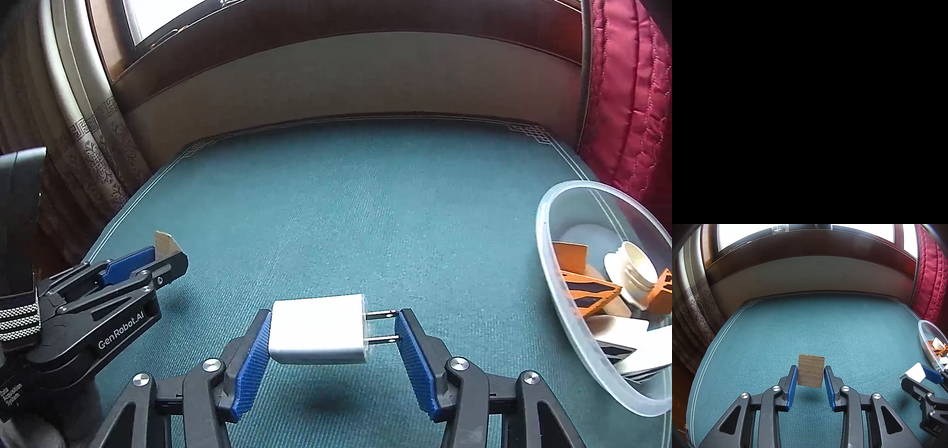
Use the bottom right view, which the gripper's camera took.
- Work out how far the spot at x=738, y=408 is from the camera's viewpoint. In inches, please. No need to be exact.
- Roughly 2 inches.
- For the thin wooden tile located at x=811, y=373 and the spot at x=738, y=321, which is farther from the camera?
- The spot at x=738, y=321.
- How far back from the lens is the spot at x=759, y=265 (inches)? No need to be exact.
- Roughly 12 inches.
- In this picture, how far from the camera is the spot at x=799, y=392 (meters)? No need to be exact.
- Roughly 0.14 meters.
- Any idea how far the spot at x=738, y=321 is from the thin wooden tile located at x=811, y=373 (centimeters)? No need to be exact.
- Roughly 31 centimeters.
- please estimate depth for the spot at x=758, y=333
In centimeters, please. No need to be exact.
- Roughly 24 centimeters.
